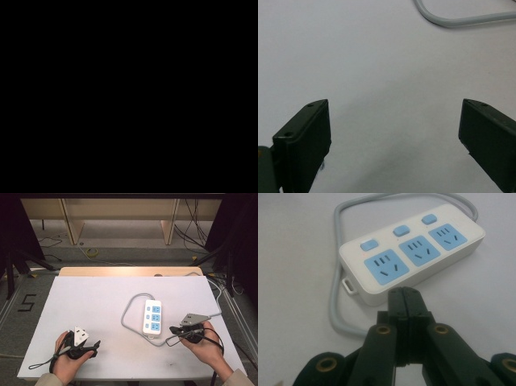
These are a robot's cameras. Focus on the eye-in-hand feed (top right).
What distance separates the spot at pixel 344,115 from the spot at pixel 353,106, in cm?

Straight line: 1.1 cm.

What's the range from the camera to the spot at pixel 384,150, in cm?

Roughly 14.3 cm from the viewpoint.

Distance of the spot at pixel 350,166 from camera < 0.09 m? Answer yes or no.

No

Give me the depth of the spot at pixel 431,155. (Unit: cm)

13.8 cm or so.

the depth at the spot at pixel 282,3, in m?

Estimated at 0.277 m.

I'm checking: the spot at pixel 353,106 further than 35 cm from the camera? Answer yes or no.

No

